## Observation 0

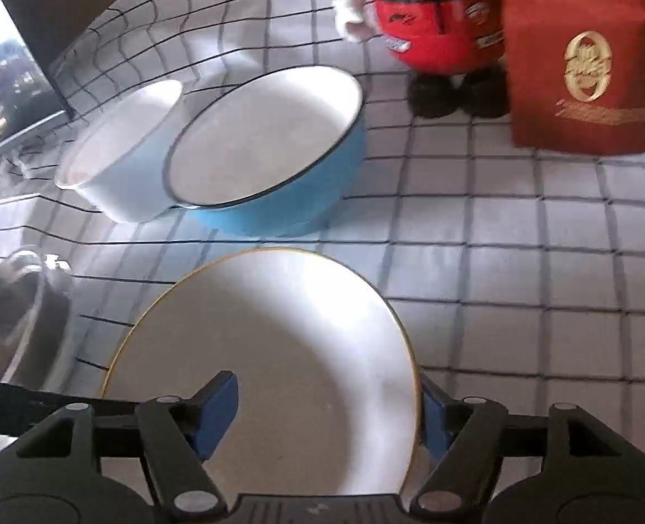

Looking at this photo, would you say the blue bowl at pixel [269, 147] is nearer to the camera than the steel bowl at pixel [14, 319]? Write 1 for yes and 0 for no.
1
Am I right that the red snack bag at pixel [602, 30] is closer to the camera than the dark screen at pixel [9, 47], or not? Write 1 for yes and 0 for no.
1
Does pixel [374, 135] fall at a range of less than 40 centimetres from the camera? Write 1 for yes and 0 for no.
1
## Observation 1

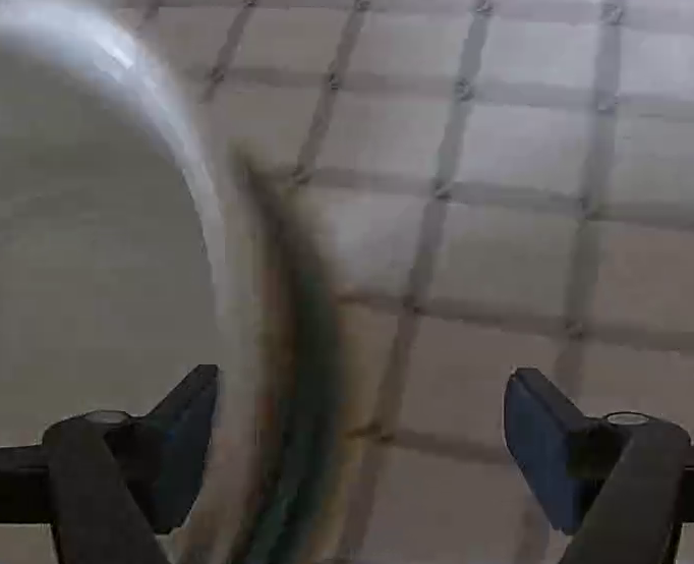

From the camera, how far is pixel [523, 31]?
25.6 centimetres
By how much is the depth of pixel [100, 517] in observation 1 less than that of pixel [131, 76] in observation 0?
36.9 centimetres
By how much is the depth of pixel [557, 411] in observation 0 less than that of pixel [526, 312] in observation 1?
13.7 centimetres
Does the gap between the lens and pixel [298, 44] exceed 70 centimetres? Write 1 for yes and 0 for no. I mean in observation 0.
0
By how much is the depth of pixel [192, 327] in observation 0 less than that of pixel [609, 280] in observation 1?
3.5 centimetres
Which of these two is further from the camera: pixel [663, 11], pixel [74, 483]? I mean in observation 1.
pixel [663, 11]
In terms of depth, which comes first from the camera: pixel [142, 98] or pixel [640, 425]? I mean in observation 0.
pixel [640, 425]
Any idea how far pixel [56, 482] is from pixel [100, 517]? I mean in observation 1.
1.0 centimetres
